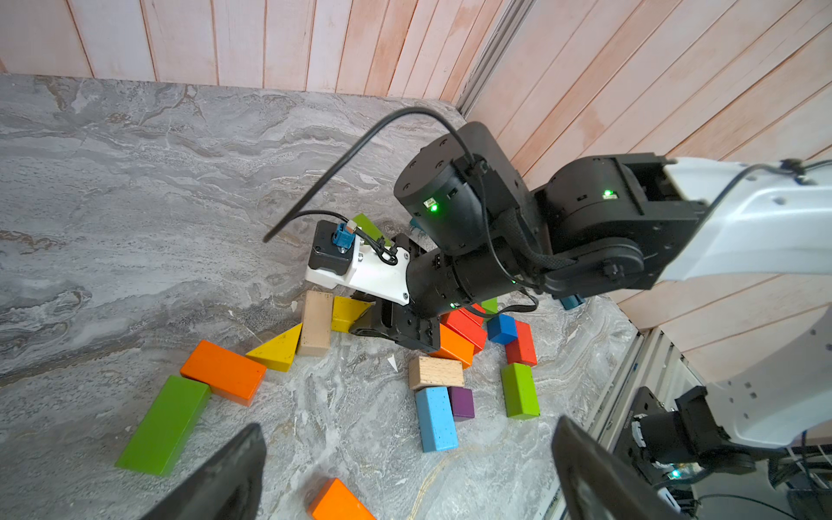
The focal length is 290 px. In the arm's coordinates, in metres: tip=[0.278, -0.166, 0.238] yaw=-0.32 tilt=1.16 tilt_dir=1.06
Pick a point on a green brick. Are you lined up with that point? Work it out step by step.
Green brick: pixel (165, 426)
Going straight down, the gripper lands at: (308, 476)
Offset right in the image: about -0.114 m
Offset up in the image: about 0.025 m
Image right, in the arm's axes = (cos(yaw), sin(yaw)) = (cos(-0.32), sin(-0.32)) = (0.949, -0.315)
Image up, in the arm's axes = (-sin(yaw), cos(yaw)) = (0.315, 0.949)
Move = offset right * image right + offset up * image up = -0.114 * (0.949, -0.315) + 0.025 * (0.315, 0.949) = (-0.100, 0.060) m
Target = tip + move = (0.278, -0.166) + (-0.100, 0.060) = (0.178, -0.106) m
Length of the move = sqrt((-0.100)^2 + 0.060^2) = 0.117 m
Lined up (within 0.02 m)? 0.117 >= 0.02, so no
